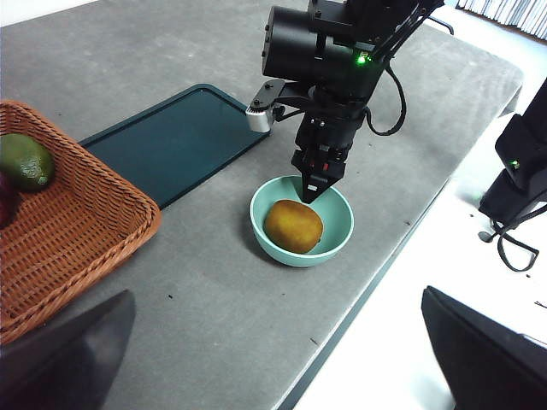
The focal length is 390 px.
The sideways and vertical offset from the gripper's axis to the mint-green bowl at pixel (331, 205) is 2.4 inches right and 3.8 inches down.
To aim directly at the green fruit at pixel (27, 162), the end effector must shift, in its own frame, down.
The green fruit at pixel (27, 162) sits 16.7 inches from the gripper's fingertips.
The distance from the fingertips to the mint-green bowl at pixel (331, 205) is 14.2 inches.
